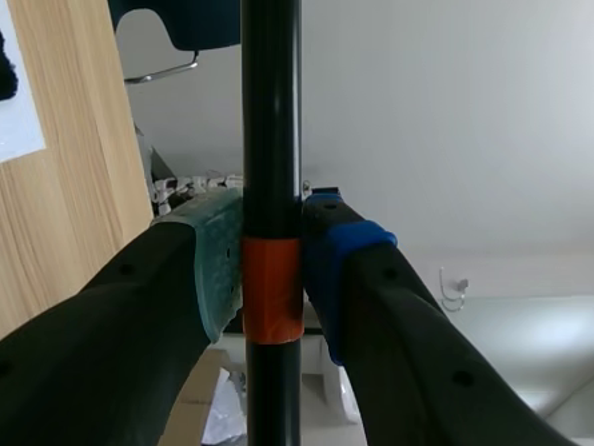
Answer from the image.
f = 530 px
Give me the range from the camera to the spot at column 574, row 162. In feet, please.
6.0ft

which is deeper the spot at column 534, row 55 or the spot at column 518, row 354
the spot at column 518, row 354

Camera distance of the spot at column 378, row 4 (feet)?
4.5ft

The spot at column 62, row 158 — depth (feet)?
1.7ft

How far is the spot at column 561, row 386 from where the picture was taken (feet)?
7.5ft

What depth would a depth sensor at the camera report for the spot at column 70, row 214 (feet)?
1.7ft

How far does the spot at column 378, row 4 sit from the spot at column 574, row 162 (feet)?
3.2ft

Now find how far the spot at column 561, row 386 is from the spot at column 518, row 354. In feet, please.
0.7ft

